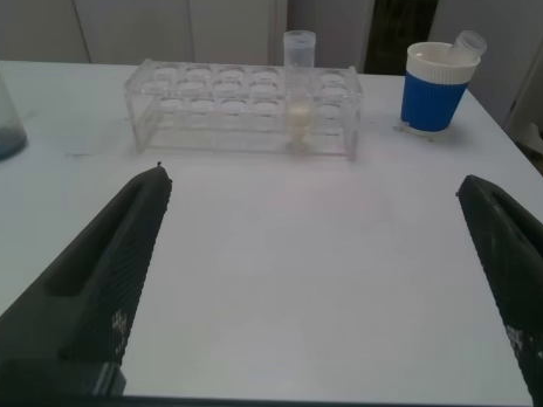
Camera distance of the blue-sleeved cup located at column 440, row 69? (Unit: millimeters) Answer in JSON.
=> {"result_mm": 397}
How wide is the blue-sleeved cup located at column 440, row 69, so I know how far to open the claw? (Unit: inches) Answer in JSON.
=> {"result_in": 2.5}
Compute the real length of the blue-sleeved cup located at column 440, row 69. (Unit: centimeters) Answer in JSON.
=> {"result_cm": 10.3}
